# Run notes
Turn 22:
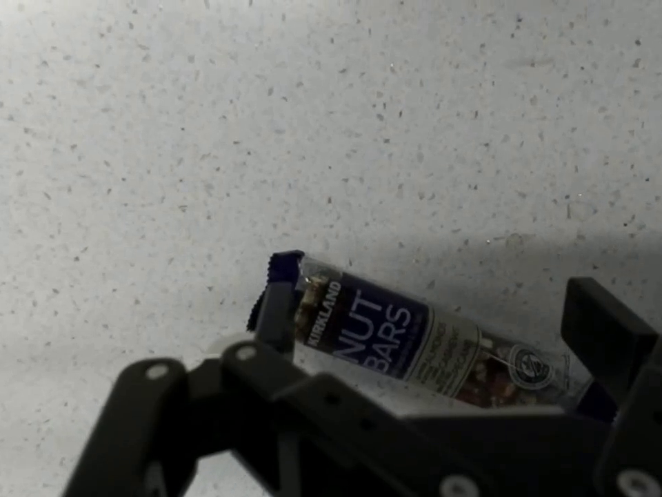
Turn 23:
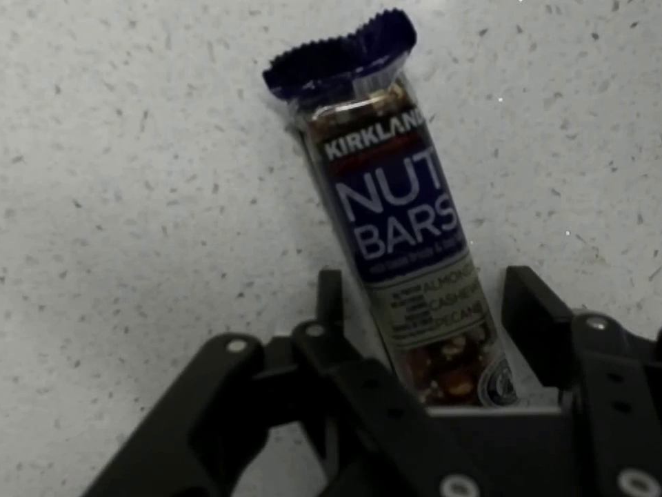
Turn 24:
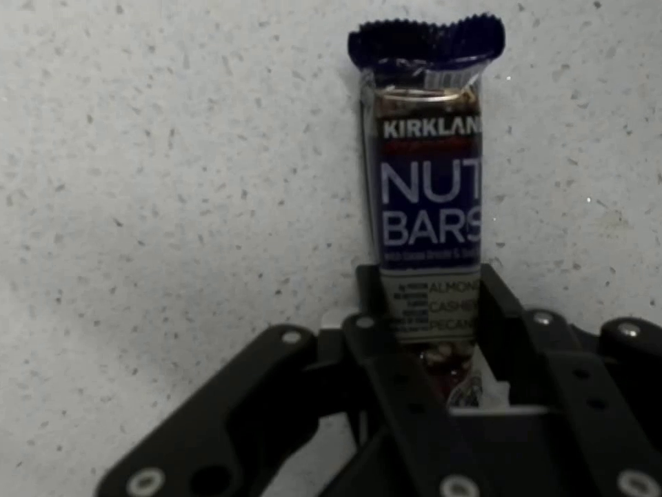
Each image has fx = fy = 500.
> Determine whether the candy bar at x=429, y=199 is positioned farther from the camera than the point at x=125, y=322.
No.
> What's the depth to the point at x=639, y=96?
From the look of it, the point at x=639, y=96 is 16.1cm from the camera.
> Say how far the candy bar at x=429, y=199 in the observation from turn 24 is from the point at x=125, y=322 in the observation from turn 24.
In the real scene, the candy bar at x=429, y=199 in the observation from turn 24 and the point at x=125, y=322 in the observation from turn 24 are separated by 11.5cm, point to point.
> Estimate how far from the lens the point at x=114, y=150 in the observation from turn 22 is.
Measured from the camera, the point at x=114, y=150 in the observation from turn 22 is 21.8cm away.
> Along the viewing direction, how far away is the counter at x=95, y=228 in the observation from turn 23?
Looking through the camera, the counter at x=95, y=228 in the observation from turn 23 is about 16.2cm away.
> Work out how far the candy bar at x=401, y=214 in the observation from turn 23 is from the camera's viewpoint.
In camera coordinates, the candy bar at x=401, y=214 in the observation from turn 23 has a depth of 14.3cm.
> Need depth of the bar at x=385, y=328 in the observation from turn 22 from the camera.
From the look of it, the bar at x=385, y=328 in the observation from turn 22 is 20.6cm from the camera.
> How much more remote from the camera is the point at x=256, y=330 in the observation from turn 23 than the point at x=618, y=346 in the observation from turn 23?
Depth-wise, the point at x=256, y=330 in the observation from turn 23 exceeds the point at x=618, y=346 in the observation from turn 23 by 6.2cm.
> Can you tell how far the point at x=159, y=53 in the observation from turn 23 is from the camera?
Seen from the camera, the point at x=159, y=53 in the observation from turn 23 lies at a depth of 15.0cm.
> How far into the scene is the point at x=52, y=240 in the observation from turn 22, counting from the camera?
The point at x=52, y=240 in the observation from turn 22 sits 23.1cm from the camera.
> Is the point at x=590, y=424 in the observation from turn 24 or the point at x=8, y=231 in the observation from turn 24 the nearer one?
The point at x=590, y=424 in the observation from turn 24 and the point at x=8, y=231 in the observation from turn 24 differ in depth, and the closer of them is the point at x=590, y=424 in the observation from turn 24.
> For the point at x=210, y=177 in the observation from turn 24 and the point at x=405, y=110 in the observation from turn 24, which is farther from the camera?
Between the point at x=210, y=177 in the observation from turn 24 and the point at x=405, y=110 in the observation from turn 24, the object deeper in the scene is the point at x=210, y=177 in the observation from turn 24.
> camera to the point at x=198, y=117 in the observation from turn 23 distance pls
The point at x=198, y=117 in the observation from turn 23 has a depth from the camera of 15.4cm.
